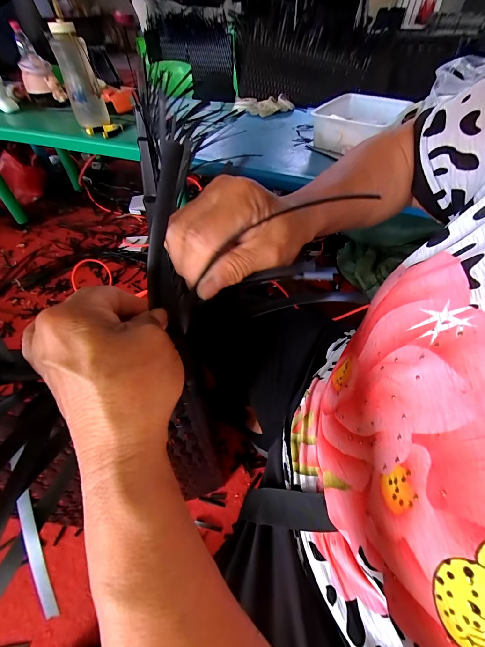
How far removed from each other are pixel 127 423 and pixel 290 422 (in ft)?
0.77

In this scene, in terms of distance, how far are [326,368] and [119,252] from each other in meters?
1.23

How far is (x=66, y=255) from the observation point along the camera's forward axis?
1.31 meters

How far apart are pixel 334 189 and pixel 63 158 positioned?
7.058 feet

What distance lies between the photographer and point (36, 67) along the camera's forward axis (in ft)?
3.44

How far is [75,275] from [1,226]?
81.0 cm

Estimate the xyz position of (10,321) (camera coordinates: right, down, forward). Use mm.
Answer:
(-901, -8, 1053)

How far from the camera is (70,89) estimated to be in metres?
0.92

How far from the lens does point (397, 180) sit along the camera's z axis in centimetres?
24.9

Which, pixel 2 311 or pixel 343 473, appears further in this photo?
pixel 2 311

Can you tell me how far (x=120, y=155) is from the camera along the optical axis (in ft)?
2.91

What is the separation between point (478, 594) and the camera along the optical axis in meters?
0.10

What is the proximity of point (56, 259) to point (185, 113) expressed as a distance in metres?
0.87

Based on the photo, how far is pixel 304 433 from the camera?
282 mm

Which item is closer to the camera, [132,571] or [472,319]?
[132,571]

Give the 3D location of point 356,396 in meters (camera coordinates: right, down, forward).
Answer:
(0.085, 0.054, 0.202)

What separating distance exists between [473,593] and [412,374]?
3.53 inches

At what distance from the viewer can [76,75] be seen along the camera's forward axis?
87.9 cm

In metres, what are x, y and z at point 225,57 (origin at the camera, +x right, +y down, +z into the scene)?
(-0.124, -1.936, 1.971)

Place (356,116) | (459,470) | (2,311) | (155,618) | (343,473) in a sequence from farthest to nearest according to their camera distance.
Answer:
(2,311) → (356,116) → (343,473) → (459,470) → (155,618)

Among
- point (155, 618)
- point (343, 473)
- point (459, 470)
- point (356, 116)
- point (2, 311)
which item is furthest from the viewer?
point (2, 311)

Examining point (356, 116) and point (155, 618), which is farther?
point (356, 116)

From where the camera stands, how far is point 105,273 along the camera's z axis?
1.22 meters
